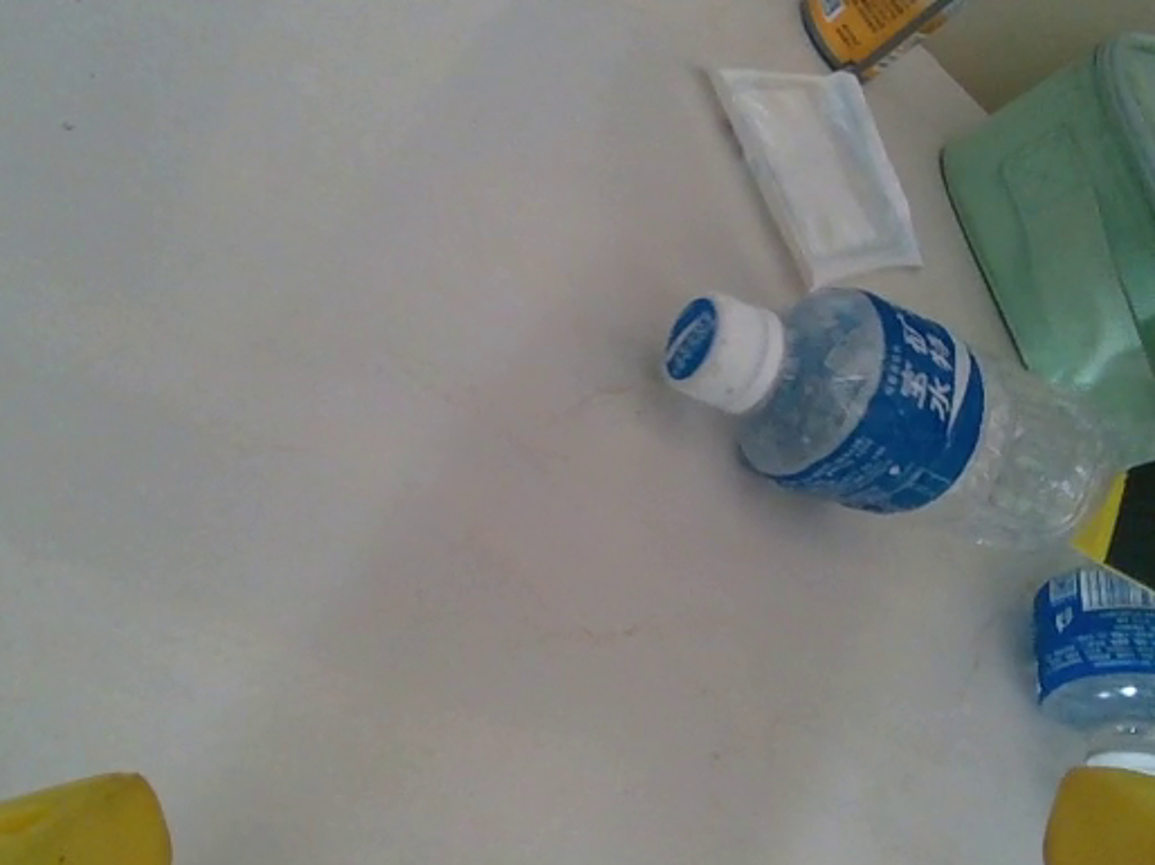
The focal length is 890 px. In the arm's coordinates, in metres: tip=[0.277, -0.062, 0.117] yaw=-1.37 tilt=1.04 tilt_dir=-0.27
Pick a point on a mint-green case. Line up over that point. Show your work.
Mint-green case: pixel (1124, 214)
Going straight down, the gripper lands at: (274, 849)
Gap right in the picture ≈ 0.309 m
Gap up in the picture ≈ 0.262 m
Picture right, in the arm's axes = (cos(yaw), sin(yaw)) = (cos(-1.37), sin(-1.37)) = (0.199, -0.980)
Picture up, in the arm's axes = (-sin(yaw), cos(yaw)) = (0.980, 0.199)
Move = gap right × picture right + gap up × picture up = 0.309 × (0.199, -0.980) + 0.262 × (0.980, 0.199) = (0.318, -0.251) m
New position = tip + move = (0.277, -0.062) + (0.318, -0.251) = (0.595, -0.313) m
Length of the move = √(0.318² + (-0.251)²) = 0.405 m
Lined up already (within 0.02 m)? 0.405 ≥ 0.02, so no
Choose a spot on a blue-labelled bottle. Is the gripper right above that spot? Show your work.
Blue-labelled bottle: pixel (870, 410)
Going straight down, the gripper lands at: (274, 849)
Gap right in the picture ≈ 0.133 m
Gap up in the picture ≈ 0.116 m
Picture right, in the arm's axes = (cos(yaw), sin(yaw)) = (cos(-1.37), sin(-1.37)) = (0.199, -0.980)
Picture up, in the arm's axes = (-sin(yaw), cos(yaw)) = (0.980, 0.199)
Move = gap right × picture right + gap up × picture up = 0.133 × (0.199, -0.980) + 0.116 × (0.980, 0.199) = (0.140, -0.107) m
New position = tip + move = (0.277, -0.062) + (0.140, -0.107) = (0.417, -0.169) m
Length of the move = √(0.140² + (-0.107)²) = 0.176 m
Lined up (within 0.02 m)? 0.176 ≥ 0.02, so no
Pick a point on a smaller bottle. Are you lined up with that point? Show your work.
Smaller bottle: pixel (1131, 668)
Going straight down, the gripper lands at: (274, 849)
Gap right in the picture ≈ 0.274 m
Gap up in the picture ≈ 0.063 m
Picture right, in the arm's axes = (cos(yaw), sin(yaw)) = (cos(-1.37), sin(-1.37)) = (0.199, -0.980)
Picture up, in the arm's axes = (-sin(yaw), cos(yaw)) = (0.980, 0.199)
Move = gap right × picture right + gap up × picture up = 0.274 × (0.199, -0.980) + 0.063 × (0.980, 0.199) = (0.116, -0.256) m
New position = tip + move = (0.277, -0.062) + (0.116, -0.256) = (0.393, -0.318) m
Length of the move = √(0.116² + (-0.256)²) = 0.281 m
Lined up (within 0.02 m)? 0.281 ≥ 0.02, so no
